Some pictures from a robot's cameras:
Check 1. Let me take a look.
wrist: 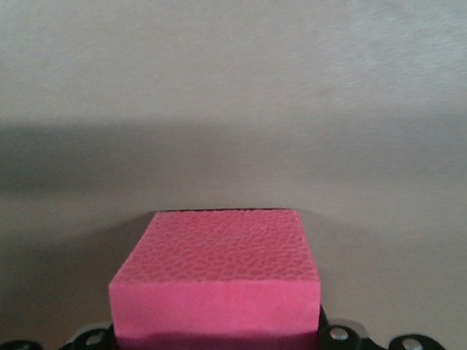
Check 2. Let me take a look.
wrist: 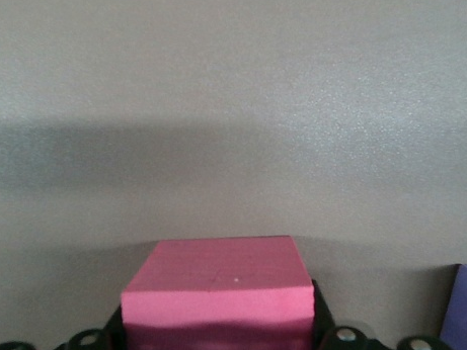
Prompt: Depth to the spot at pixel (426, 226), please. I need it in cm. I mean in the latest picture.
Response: I'd estimate 17.8 cm.

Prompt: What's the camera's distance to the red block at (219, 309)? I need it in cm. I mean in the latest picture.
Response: Maybe 12.2 cm.

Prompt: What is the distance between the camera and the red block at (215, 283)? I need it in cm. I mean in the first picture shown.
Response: Its depth is about 10.7 cm.

